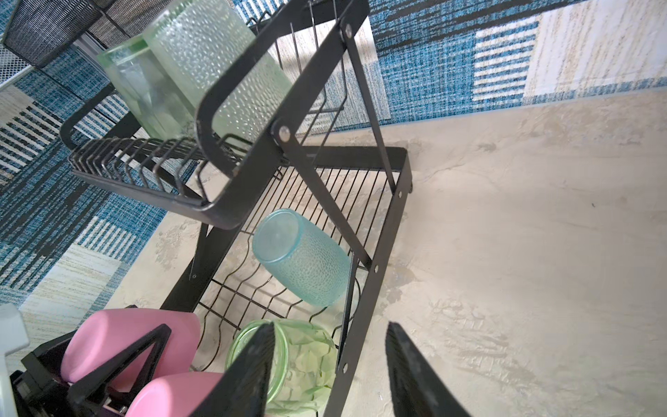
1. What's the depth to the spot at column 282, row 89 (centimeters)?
From where the picture was taken, the spot at column 282, row 89 is about 18.0 centimeters away.
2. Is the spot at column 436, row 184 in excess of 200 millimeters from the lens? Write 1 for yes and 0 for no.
1
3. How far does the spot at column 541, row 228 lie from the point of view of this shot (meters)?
The camera sees the spot at column 541, row 228 at a depth of 0.264 meters.
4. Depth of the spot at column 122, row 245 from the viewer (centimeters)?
From the viewpoint of this photo, the spot at column 122, row 245 is 62.7 centimeters away.
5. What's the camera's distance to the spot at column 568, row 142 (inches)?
The spot at column 568, row 142 sits 11.8 inches from the camera.
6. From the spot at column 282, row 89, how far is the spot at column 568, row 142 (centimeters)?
Going straight from the spot at column 282, row 89 to the spot at column 568, row 142 covers 36.2 centimeters.
